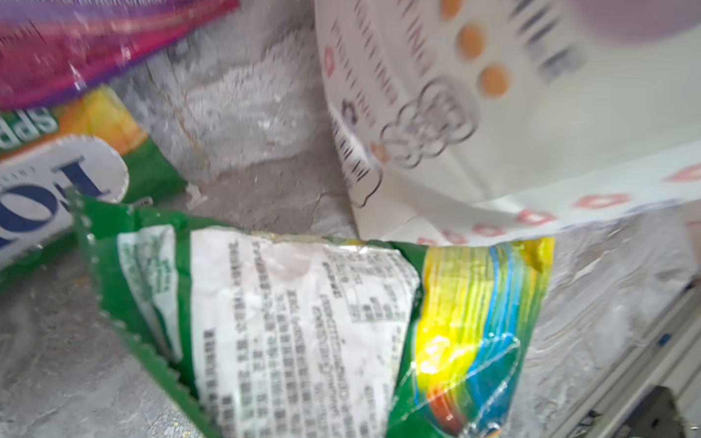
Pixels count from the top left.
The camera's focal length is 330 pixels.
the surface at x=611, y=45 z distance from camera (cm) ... 8.0
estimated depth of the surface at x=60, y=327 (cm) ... 14.0
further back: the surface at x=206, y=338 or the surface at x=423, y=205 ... surface at x=423, y=205
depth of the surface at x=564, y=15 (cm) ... 8.3
